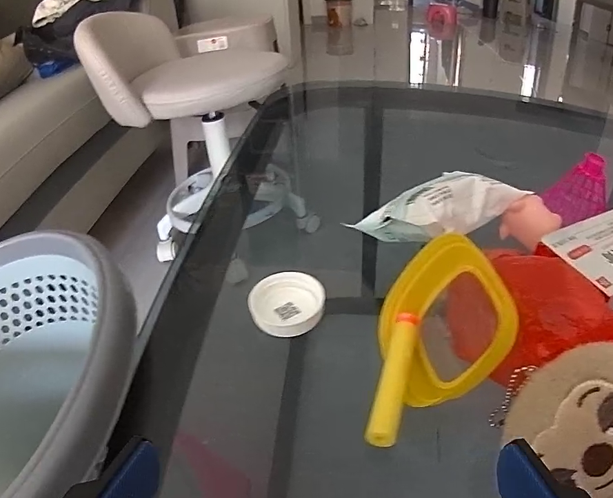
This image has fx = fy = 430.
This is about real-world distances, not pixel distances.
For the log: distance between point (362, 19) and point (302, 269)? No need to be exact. ~400 centimetres.
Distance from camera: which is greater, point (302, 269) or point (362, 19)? Point (362, 19).
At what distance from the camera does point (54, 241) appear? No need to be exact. ~28 centimetres.
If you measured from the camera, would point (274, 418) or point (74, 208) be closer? Point (274, 418).
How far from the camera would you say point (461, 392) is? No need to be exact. ~16 centimetres.
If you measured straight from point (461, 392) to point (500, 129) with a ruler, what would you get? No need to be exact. ~41 centimetres.
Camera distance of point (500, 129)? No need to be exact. ~47 centimetres.
